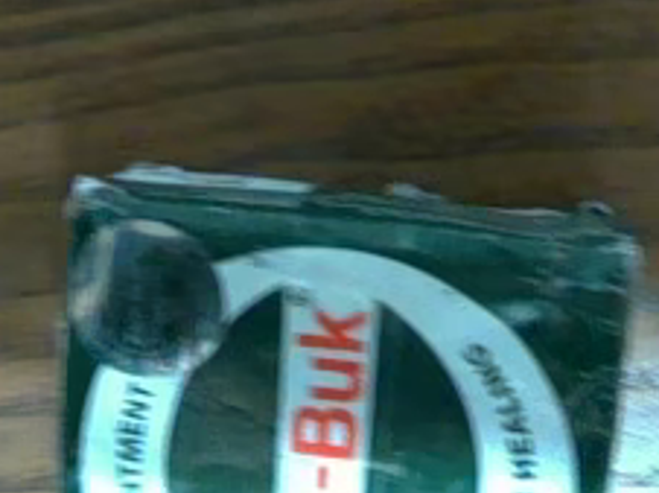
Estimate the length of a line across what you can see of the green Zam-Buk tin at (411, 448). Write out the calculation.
True size ~ 5.9 cm
Opposite edges: (65, 434), (607, 456)
Apparent size = sqrt((607 - 65)**2 + (456 - 434)**2) = 542 px
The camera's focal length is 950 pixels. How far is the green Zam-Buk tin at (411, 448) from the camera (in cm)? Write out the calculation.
Distance = focal length * true size / apparent size = 950 * 5.9 / 542 = 10.3 cm
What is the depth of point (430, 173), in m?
0.123
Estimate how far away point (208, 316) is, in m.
0.101
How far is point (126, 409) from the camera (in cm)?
10.5
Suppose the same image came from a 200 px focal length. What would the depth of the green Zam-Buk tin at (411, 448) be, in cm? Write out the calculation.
Distance = focal length * true size / apparent size = 200 * 5.9 / 542 = 2.2 cm
